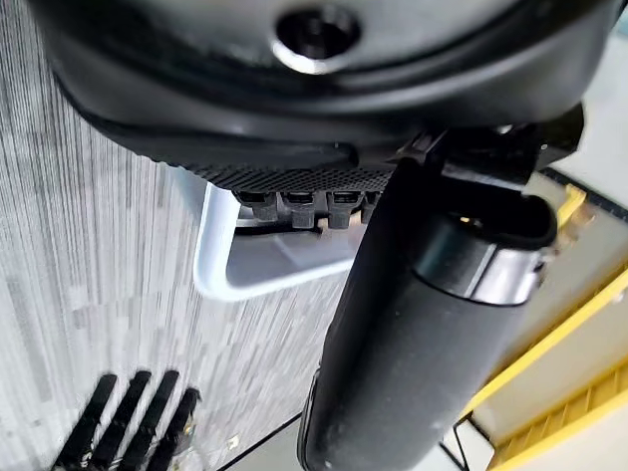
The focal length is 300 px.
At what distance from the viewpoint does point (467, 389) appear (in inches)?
2.82

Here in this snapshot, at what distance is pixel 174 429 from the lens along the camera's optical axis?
0.251 m

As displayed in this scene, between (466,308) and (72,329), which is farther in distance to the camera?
(72,329)

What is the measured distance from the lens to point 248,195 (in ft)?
0.407

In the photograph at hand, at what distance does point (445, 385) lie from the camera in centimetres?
7.0

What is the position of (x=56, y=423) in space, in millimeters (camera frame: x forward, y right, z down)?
(949, -797, 584)

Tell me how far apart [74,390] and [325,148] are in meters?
1.205

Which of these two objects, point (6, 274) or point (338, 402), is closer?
point (338, 402)

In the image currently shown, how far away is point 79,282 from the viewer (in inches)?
28.40

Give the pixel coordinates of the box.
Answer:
[221, 265]

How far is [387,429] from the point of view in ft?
0.263

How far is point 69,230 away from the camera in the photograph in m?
0.637

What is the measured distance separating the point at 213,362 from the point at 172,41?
1.440 metres

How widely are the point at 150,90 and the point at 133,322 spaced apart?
101.1 centimetres

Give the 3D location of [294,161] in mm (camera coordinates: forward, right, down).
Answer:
(68, -4, -16)

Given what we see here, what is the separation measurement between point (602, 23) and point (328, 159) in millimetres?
48

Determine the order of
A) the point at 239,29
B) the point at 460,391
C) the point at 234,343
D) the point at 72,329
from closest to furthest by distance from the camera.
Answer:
the point at 239,29 → the point at 460,391 → the point at 72,329 → the point at 234,343

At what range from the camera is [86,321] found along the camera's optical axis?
79.6 centimetres
